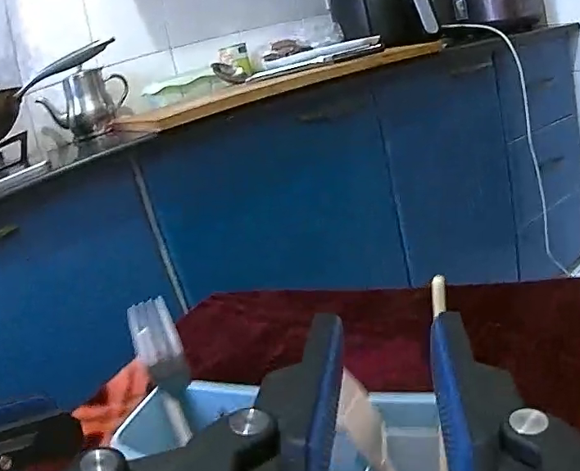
depth to the spot at pixel <490, 228>: 117.5 centimeters
the spot at pixel <51, 215> farther than the spot at pixel <310, 379> by: 59.4 centimeters
the spot at pixel <131, 38> ↔ the spot at pixel <127, 234> distance: 64.7 centimeters
the spot at pixel <131, 38> range from camera: 115.4 centimeters
depth reading for the spot at pixel <415, 298>: 48.5 centimeters
d(the spot at pixel <51, 215>, the spot at pixel <462, 102>): 86.4 centimeters
camera depth of the spot at pixel <127, 234>: 75.3 centimeters
